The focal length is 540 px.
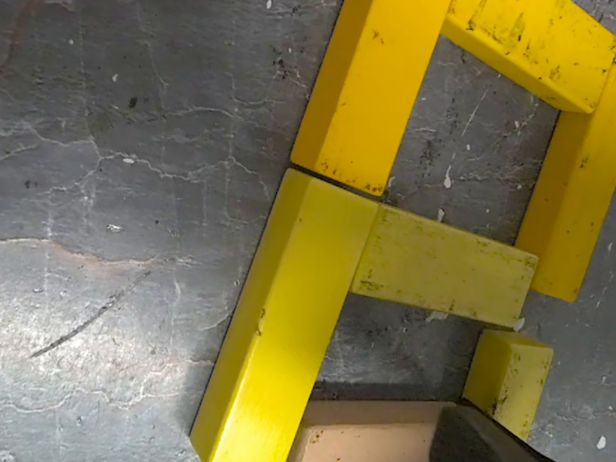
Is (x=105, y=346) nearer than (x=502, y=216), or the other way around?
(x=105, y=346)

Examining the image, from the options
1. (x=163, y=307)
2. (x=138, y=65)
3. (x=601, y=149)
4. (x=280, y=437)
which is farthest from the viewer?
(x=601, y=149)

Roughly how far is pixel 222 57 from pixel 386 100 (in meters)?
0.054

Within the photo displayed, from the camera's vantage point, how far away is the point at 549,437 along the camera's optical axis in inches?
12.37

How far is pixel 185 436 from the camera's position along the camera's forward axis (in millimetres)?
185

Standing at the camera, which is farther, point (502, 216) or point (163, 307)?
point (502, 216)

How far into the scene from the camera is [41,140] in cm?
12.9

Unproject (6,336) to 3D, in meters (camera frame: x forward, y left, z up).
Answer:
(0.138, 0.082, -0.027)

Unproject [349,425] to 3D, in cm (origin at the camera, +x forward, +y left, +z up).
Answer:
(20.8, -1.1, -6.2)

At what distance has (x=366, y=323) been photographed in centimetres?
22.1

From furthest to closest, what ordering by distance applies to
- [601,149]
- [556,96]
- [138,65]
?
[601,149], [556,96], [138,65]

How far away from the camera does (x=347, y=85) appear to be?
164 mm

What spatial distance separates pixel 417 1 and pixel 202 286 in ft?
0.350

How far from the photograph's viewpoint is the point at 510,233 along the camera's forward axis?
0.254 metres

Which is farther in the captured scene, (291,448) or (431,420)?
(431,420)

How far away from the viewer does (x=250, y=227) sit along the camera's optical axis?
0.177m

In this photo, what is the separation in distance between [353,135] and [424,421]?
0.115 m

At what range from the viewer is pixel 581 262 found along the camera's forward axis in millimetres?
261

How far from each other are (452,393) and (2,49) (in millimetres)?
221

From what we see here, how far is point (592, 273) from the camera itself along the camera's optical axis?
299mm

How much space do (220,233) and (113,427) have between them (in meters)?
0.065

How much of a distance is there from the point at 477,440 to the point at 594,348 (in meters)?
0.246

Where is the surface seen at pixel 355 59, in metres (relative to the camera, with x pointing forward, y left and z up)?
(0.163, -0.013, 0.048)
